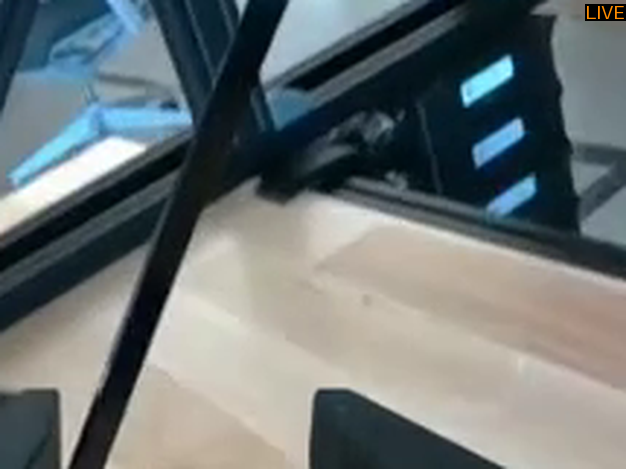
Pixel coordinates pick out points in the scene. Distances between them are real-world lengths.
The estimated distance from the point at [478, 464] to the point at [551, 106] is 63 cm.
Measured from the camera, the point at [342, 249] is 46 cm away.
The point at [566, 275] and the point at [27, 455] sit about 34 cm from each other.
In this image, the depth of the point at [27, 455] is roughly 8 cm.
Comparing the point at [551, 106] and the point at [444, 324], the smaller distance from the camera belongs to the point at [444, 324].
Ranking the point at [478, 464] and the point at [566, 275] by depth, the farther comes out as the point at [566, 275].
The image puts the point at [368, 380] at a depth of 37 cm.
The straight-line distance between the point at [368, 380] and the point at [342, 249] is 10 cm.
